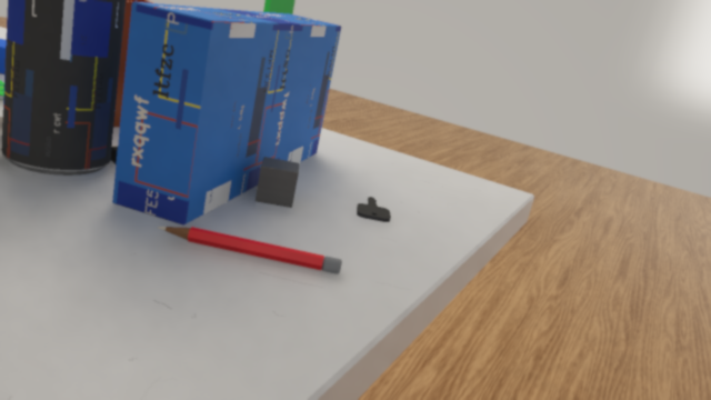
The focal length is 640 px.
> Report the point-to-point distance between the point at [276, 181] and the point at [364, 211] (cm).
7 centimetres.
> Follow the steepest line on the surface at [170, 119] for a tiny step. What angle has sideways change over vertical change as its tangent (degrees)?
0°.
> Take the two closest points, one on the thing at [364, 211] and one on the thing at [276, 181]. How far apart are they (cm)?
5 centimetres.
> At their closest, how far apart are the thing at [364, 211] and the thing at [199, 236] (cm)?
10 centimetres.
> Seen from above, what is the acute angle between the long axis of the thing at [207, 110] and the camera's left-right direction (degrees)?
74°.
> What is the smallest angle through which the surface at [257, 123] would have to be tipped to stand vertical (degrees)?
0°.
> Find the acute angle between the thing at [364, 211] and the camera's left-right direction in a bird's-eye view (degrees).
90°.
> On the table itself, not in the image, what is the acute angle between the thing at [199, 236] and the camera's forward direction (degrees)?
90°.
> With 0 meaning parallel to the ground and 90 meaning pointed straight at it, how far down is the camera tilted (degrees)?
17°.
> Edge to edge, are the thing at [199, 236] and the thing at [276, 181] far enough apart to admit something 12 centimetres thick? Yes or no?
No.
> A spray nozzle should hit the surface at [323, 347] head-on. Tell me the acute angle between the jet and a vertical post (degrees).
0°.
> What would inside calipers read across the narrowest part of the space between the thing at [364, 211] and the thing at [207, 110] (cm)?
7 centimetres.
